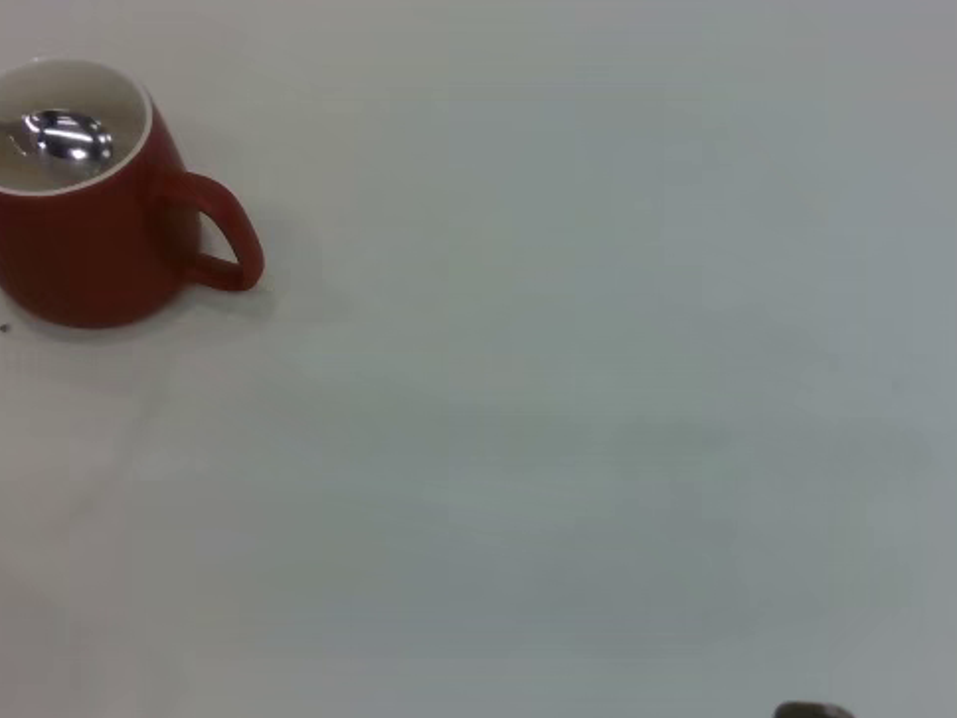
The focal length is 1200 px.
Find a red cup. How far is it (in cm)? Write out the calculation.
Position in the image: (72, 234)
Endpoints: (63, 59), (138, 320)
Size in the image = sqrt((138 - 63)^2 + (320 - 59)^2) = 272 px
Actual size ≈ 11.1 cm
Depth = focal length * actual size / size in the image = 1200 * 11.1 / 272 = 49.0 cm
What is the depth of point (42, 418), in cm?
52.2
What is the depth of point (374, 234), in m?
0.586
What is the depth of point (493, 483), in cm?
52.3
